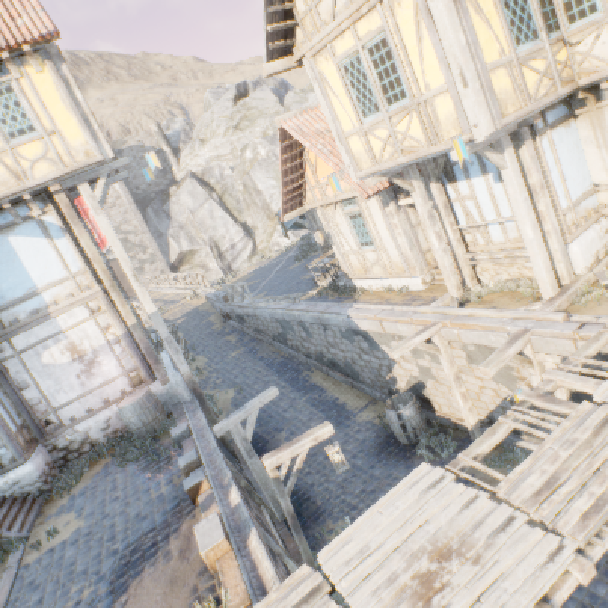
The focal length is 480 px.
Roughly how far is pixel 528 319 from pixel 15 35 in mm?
13356

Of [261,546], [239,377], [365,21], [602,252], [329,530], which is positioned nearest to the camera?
[261,546]

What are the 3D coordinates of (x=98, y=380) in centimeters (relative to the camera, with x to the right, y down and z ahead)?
(-558, 206, 1383)

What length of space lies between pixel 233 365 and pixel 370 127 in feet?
45.9

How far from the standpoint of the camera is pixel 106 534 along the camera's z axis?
32.1 feet

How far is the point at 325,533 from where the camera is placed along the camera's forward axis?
11926 mm

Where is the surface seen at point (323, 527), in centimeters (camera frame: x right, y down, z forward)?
(52, 531, 1189)

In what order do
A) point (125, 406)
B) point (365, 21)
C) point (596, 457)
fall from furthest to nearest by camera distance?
1. point (125, 406)
2. point (365, 21)
3. point (596, 457)

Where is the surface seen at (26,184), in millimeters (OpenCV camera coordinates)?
(-6731, -2955, 12118)

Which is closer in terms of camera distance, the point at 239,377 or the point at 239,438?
the point at 239,438

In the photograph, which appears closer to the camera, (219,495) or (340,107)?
(219,495)

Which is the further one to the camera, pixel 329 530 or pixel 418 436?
pixel 418 436

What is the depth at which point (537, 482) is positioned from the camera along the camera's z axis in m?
5.80

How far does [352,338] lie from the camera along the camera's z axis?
15.7 meters

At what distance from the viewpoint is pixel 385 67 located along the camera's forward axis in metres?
9.00

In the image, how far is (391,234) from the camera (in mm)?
14470

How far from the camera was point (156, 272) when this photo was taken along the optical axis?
157 feet

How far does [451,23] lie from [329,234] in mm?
10158

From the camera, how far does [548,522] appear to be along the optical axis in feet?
17.3

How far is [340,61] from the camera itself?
9.82m

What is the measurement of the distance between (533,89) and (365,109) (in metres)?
3.30

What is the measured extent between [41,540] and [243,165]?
42.4 m

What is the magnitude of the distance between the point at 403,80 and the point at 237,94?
49.8 m
